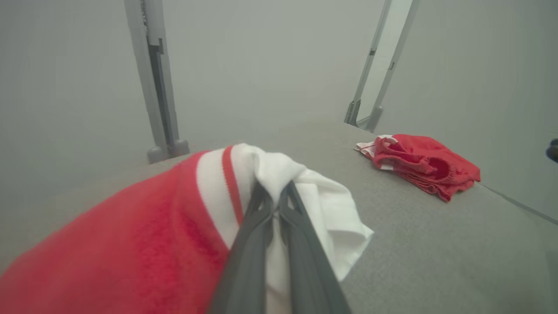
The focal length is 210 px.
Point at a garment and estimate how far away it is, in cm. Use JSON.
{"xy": [411, 155], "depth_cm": 33.6}
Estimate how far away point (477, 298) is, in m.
0.202
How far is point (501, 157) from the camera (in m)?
0.776
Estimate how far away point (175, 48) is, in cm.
50.5
